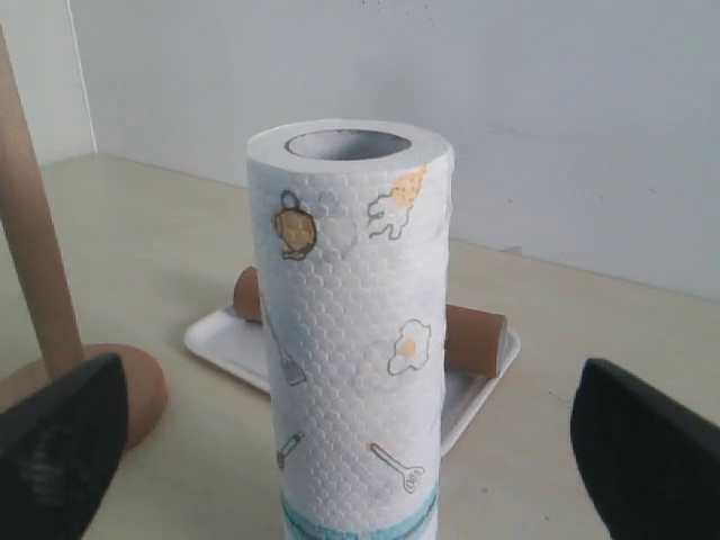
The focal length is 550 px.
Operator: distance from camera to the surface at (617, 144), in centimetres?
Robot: 57.4
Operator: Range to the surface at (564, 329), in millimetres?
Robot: 530
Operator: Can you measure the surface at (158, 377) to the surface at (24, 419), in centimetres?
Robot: 37.1
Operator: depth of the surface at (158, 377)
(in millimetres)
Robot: 434
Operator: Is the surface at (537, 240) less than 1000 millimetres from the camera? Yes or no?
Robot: yes
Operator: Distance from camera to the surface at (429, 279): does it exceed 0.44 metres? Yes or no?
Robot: no
